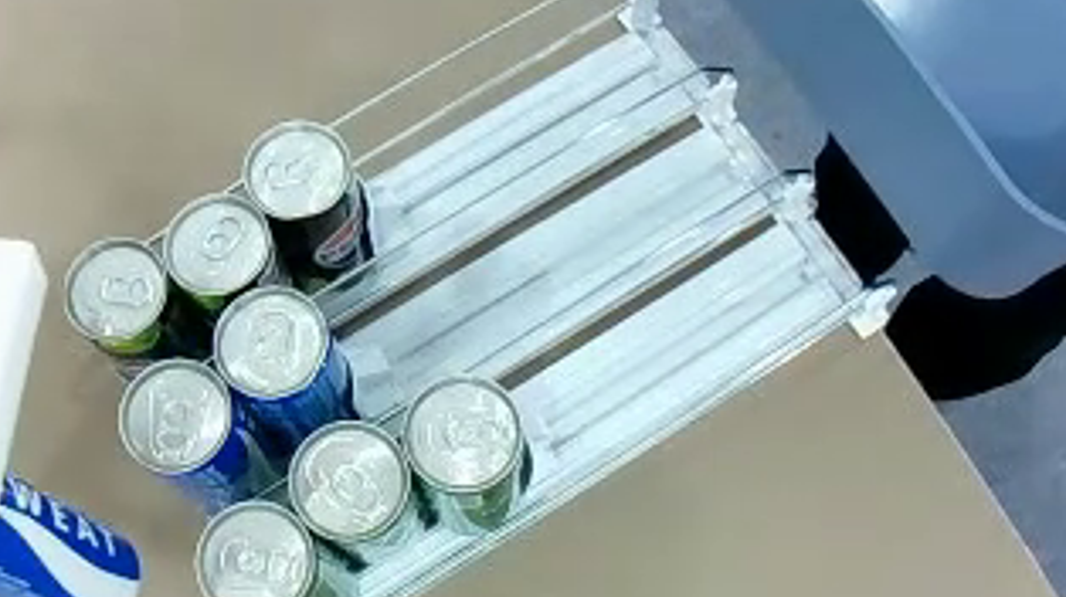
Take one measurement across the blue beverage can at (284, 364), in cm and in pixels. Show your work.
True size ≈ 4.8 cm
Edges: (239, 391), (332, 336)
Size in the image = √((332 − 239)² + (391 − 336)²) = 108 px
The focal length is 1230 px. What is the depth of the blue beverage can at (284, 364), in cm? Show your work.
Distance from the camera = focal length × true size / size in the image = 1230 × 4.8 / 108 = 54.7 cm
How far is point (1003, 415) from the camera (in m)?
1.581
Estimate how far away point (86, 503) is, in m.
0.660
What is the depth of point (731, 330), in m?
0.670
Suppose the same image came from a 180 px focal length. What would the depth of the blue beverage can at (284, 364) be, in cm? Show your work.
Distance from the camera = focal length × true size / size in the image = 180 × 4.8 / 108 = 8.0 cm
